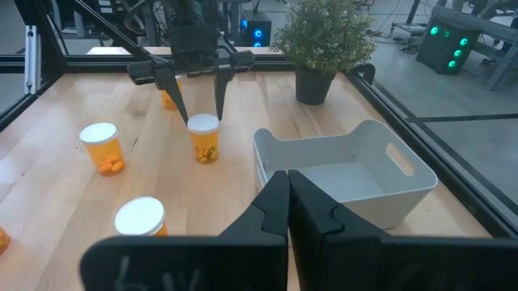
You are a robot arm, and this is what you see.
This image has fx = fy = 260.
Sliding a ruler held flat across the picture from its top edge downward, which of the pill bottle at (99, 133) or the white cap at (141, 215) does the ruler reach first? the pill bottle
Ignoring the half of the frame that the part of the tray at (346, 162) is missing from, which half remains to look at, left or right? right
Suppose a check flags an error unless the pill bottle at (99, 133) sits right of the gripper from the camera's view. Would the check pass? no
